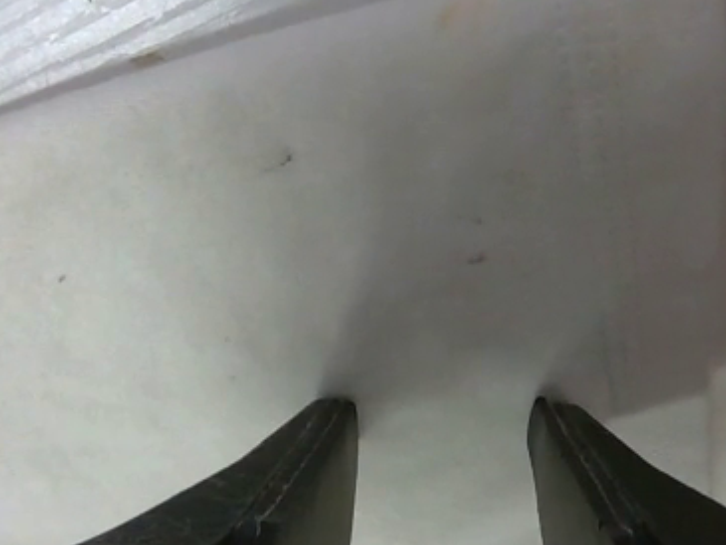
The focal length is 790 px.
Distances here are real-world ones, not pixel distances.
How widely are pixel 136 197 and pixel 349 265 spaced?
0.036 m

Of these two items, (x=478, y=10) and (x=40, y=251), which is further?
(x=40, y=251)

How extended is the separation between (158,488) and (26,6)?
0.092 m

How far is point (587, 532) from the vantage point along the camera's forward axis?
0.305 feet

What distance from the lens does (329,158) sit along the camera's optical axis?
12.7 cm

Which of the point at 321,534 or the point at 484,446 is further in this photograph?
the point at 484,446

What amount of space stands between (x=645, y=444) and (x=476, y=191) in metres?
0.066

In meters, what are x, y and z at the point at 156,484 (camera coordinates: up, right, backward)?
(-0.043, -0.041, -0.162)

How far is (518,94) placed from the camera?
0.121 m

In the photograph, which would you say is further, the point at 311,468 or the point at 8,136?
the point at 8,136

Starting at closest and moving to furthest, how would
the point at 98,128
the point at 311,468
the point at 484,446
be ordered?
the point at 311,468 → the point at 98,128 → the point at 484,446

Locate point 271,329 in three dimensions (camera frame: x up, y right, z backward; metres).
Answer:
(-0.010, -0.015, -0.143)

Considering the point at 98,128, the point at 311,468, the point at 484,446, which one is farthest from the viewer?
the point at 484,446

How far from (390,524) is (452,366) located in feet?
0.140

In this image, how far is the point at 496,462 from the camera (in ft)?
0.513

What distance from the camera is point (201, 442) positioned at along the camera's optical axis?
15.6 centimetres

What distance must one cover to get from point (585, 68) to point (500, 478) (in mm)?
84

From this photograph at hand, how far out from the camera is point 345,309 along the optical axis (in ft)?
0.461

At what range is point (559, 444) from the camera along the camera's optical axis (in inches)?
4.60

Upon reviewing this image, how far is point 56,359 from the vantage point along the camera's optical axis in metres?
0.148

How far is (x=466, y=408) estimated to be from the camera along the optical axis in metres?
0.150

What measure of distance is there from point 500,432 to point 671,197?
0.186 feet

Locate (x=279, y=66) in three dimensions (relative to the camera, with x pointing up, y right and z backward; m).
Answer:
(0.030, -0.012, -0.121)
